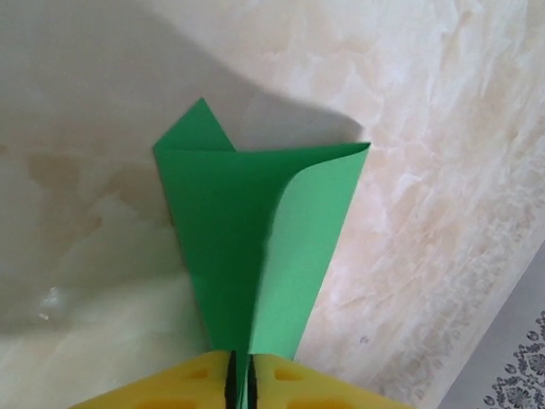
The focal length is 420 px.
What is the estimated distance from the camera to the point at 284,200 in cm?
10.7

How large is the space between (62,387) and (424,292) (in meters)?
0.24

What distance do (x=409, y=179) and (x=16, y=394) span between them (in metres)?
0.16

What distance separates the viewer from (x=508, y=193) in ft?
1.06

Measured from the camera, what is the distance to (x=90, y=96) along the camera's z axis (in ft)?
0.24

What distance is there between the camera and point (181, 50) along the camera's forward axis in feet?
0.28

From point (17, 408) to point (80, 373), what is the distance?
0.01 metres

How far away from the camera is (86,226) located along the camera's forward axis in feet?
0.28

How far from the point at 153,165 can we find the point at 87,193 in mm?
16

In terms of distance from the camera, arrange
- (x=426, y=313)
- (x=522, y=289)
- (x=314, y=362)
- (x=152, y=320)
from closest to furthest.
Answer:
(x=152, y=320) → (x=314, y=362) → (x=426, y=313) → (x=522, y=289)

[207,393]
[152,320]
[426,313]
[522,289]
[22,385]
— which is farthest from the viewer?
[522,289]

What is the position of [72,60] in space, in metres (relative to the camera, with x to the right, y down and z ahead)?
(-0.034, -0.025, 0.070)

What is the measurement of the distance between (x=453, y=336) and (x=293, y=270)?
1.207 ft

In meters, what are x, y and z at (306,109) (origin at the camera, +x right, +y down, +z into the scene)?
(0.009, -0.026, 0.119)

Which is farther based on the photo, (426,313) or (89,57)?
(426,313)

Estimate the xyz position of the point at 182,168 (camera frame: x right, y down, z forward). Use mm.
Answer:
(-20, -8, 93)

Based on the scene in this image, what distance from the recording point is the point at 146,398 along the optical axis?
0.07 metres

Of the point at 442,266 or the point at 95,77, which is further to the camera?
the point at 442,266

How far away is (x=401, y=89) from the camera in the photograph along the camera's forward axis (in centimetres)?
15.1

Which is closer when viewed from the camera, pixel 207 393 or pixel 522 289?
pixel 207 393

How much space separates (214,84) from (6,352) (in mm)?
74

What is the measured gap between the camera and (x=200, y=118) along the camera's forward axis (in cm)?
9.4

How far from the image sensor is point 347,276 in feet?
0.62
